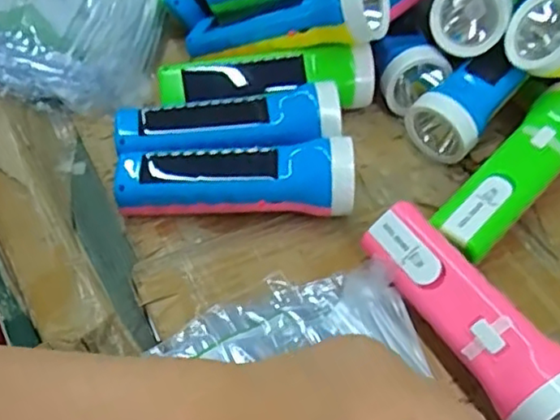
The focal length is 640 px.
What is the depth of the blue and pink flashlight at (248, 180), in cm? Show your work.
Edge pixels: (114, 177), (354, 177)
Actual size ≈ 16.2 cm
Size in the image = 354 - 114 = 240 px
Distance from the camera = focal length · actual size / size in the image = 640 · 16.2 / 240 = 43.2 cm
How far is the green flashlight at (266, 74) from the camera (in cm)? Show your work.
Edge pixels: (156, 77), (375, 77)
Actual size ≈ 16.1 cm
Size in the image = 375 - 156 = 219 px
Distance from the camera = focal length · actual size / size in the image = 640 · 16.1 / 219 = 47.1 cm
